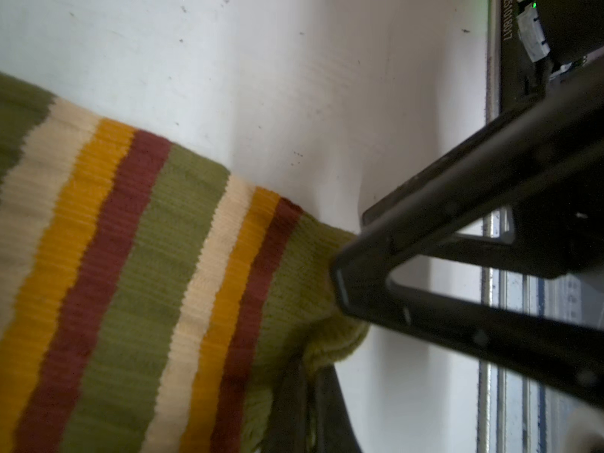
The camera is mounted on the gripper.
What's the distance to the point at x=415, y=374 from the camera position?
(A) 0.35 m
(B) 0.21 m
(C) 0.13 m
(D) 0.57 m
C

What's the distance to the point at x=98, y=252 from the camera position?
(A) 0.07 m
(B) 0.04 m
A

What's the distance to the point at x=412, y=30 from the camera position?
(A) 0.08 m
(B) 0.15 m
B

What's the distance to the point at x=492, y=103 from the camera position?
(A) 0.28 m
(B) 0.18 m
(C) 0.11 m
B

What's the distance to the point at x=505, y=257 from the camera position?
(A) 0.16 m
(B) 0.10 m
B

